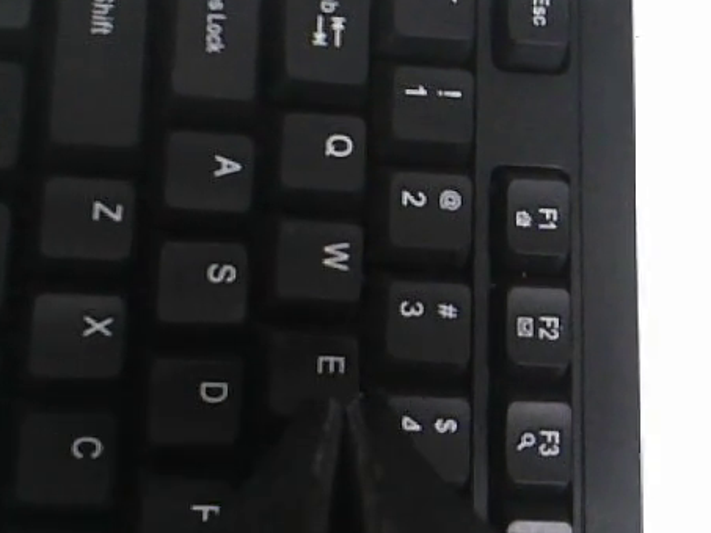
[request] need the TCP aimed at the keyboard at 175,187, camera frame up or down?
[reply] up
[request] Sideways adjustment for the keyboard at 175,187? Report lengths in mm.
[reply] left 27
[request] How far must I push the gripper forward so the fingertips line up with the keyboard at 175,187? Report lengths in mm. Number only.
[reply] 25
